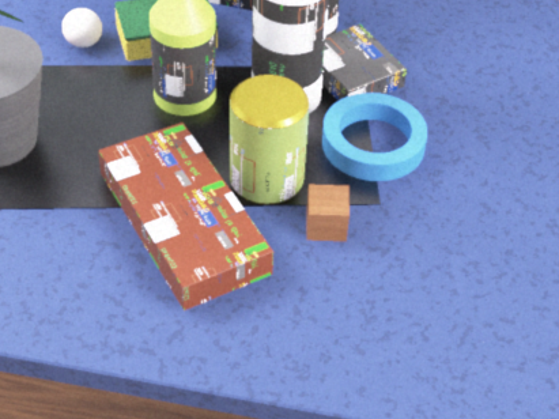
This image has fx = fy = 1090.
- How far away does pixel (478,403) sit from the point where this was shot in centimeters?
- Approximately 93.7 centimetres.
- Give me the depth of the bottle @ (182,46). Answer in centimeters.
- 109.6 centimetres, roughly.
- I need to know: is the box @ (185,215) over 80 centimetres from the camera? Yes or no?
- yes
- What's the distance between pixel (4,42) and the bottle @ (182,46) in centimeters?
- My estimate is 17.0 centimetres.
